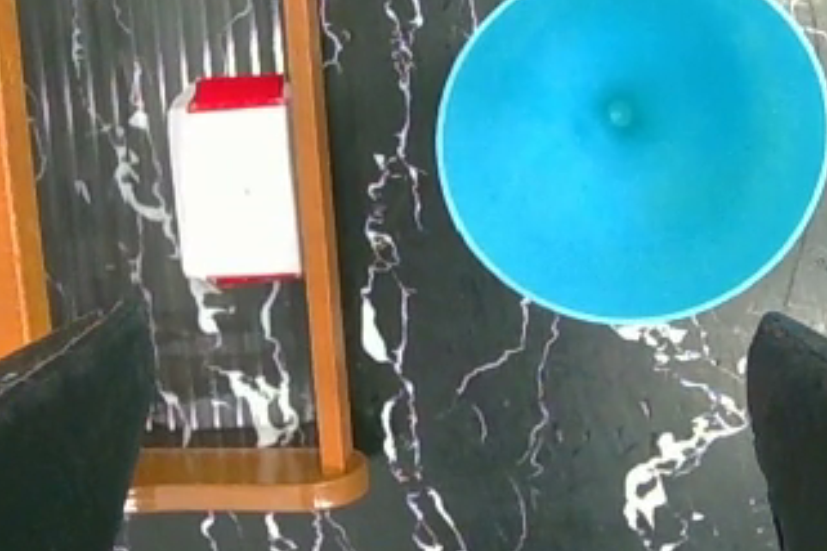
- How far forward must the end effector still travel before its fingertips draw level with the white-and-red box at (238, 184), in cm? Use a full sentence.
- In the gripper's forward direction, the gap from the tips to the white-and-red box measures 17.1 centimetres.
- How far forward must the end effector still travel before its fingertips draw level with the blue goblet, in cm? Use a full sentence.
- In the gripper's forward direction, the gap from the tips to the blue goblet measures 14.4 centimetres.
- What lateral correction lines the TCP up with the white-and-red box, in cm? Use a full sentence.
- Taken left-right from the claw, the white-and-red box is located 8.2 centimetres to the left.
